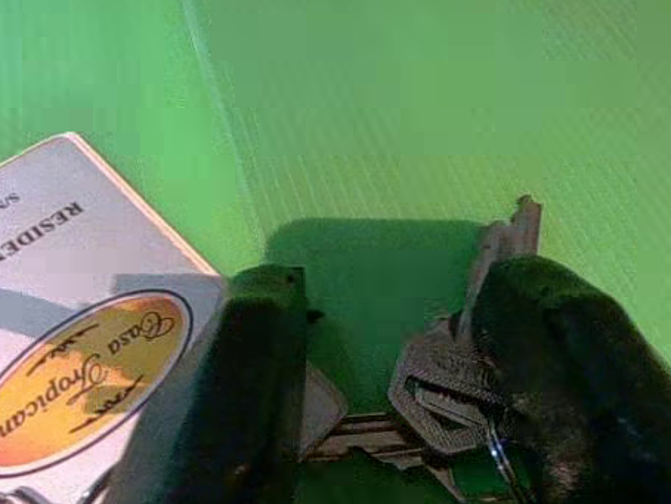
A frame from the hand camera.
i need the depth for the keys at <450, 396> Around 4.0 in.
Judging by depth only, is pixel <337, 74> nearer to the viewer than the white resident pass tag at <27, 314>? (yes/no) No.
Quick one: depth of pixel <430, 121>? Around 5.2 in.
